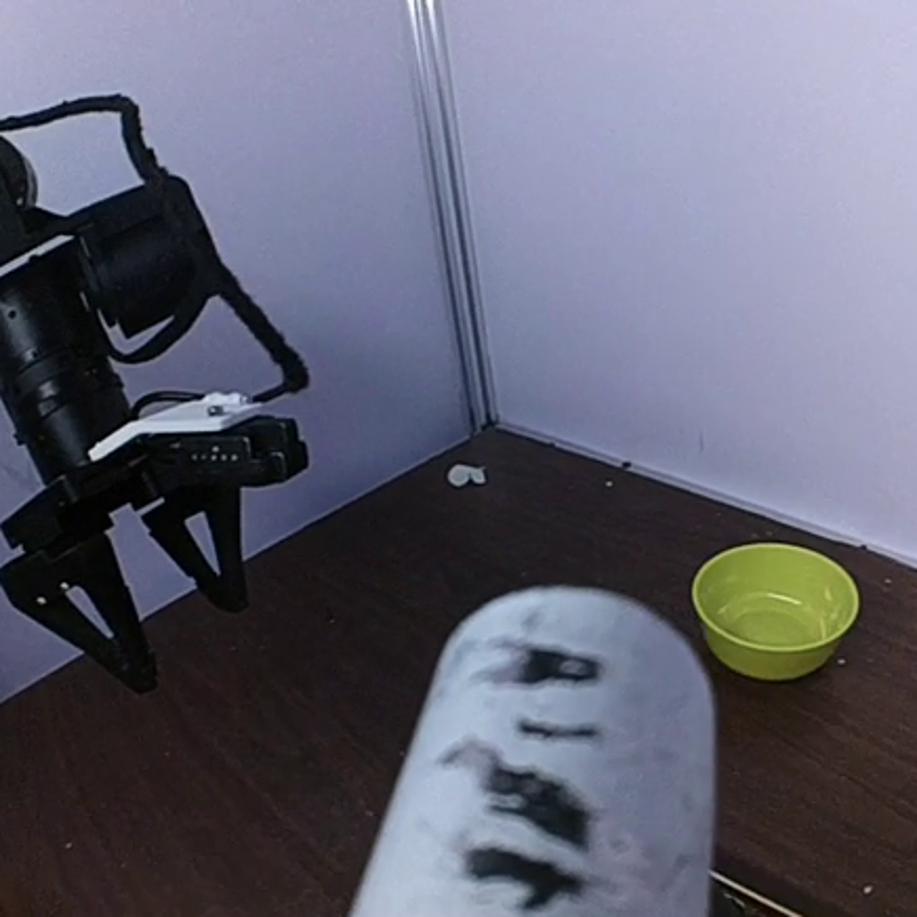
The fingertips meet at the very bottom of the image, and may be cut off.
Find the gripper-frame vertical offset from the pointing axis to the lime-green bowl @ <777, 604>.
7.1 inches down
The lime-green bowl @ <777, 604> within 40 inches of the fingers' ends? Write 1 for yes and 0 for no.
1
